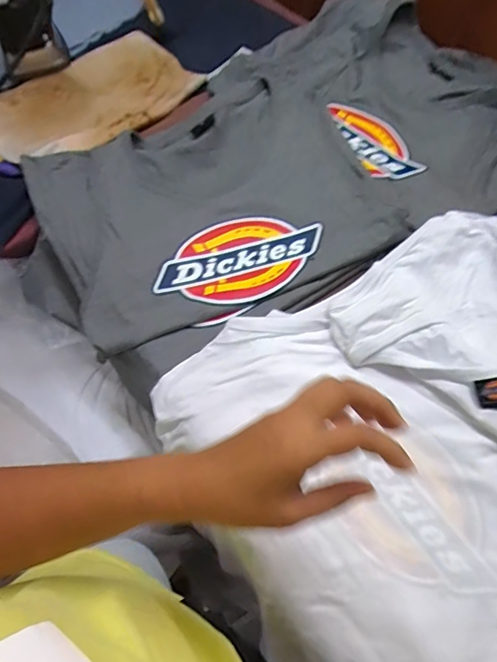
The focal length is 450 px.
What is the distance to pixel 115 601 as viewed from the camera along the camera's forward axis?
300mm

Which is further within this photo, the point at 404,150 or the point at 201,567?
the point at 201,567

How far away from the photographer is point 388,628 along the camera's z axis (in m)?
0.412

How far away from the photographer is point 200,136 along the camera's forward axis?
0.732 meters

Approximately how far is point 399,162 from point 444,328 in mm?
340

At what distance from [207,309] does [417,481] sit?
1.064 ft

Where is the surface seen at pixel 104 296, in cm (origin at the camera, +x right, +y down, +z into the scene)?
(-19.9, -4.8, 62.3)

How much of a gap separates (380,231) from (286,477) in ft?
1.407

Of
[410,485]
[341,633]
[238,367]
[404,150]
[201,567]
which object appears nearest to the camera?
[341,633]

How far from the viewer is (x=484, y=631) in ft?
1.305

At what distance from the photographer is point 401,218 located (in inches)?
23.49

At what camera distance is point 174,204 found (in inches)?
26.92

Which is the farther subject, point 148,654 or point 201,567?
point 201,567

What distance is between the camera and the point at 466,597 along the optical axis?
41.1 centimetres

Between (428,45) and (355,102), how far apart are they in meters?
0.175

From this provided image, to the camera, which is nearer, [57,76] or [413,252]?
[413,252]

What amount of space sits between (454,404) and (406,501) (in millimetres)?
113

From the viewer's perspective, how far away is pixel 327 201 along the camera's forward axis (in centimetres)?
65.7

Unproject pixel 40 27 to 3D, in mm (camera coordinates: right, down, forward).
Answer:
(-495, -724, 1074)

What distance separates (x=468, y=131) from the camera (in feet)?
2.354

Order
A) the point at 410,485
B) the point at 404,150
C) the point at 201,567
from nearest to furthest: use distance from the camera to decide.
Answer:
1. the point at 410,485
2. the point at 404,150
3. the point at 201,567

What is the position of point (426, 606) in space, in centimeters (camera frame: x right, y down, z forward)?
(16.3, 25.3, 41.3)

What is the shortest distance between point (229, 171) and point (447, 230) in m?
0.341
